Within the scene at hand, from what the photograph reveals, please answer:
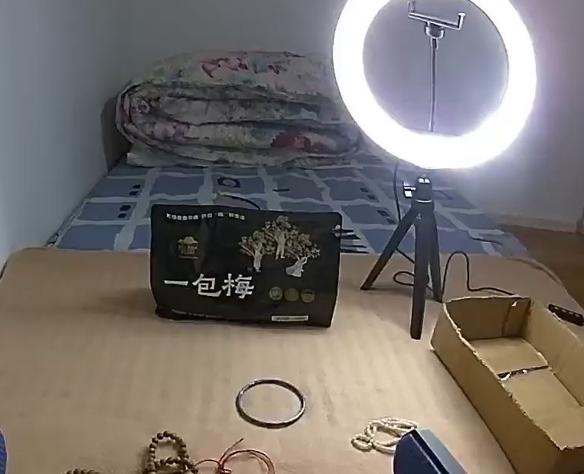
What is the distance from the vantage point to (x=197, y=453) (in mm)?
388

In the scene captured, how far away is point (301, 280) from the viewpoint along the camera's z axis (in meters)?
0.59

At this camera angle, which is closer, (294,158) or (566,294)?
(566,294)

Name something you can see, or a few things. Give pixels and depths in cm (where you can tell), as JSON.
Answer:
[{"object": "tripod", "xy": [433, 66], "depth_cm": 53.7}, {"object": "white pearl string", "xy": [378, 434]}, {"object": "folded quilt", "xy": [233, 112], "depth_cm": 128.9}, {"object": "tan blanket", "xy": [118, 349], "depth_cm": 51.5}, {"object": "black snack bag", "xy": [246, 276], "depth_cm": 58.4}, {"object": "dark bangle", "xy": [271, 402]}]

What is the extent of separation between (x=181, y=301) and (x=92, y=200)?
58.5 centimetres

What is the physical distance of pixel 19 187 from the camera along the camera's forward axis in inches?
27.60

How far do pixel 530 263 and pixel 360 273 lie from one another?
0.40 m

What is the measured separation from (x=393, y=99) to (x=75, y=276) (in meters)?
0.52

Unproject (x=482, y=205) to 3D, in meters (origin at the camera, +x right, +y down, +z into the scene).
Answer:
(0.885, -0.163, 2.051)

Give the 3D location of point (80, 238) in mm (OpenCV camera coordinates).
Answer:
(-403, -4, 842)

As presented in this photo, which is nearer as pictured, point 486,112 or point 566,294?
point 486,112

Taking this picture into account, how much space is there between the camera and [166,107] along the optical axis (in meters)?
1.24

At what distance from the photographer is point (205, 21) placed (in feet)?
4.98

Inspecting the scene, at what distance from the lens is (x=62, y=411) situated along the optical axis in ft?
1.33

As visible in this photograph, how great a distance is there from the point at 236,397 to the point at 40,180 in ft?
1.96

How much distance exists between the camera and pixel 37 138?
774 millimetres

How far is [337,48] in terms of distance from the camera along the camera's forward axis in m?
0.53

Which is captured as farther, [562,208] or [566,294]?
[562,208]
